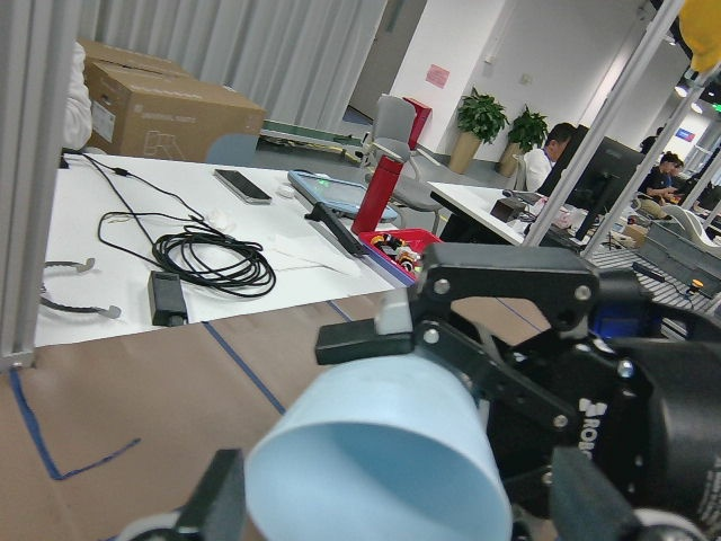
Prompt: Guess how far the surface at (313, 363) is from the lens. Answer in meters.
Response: 0.721

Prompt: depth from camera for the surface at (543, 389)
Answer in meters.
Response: 0.195

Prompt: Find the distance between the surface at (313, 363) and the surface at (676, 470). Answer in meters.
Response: 0.581

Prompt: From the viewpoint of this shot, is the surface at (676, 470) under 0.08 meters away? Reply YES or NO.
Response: NO.

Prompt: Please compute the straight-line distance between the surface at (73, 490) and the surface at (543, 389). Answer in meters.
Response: 0.420

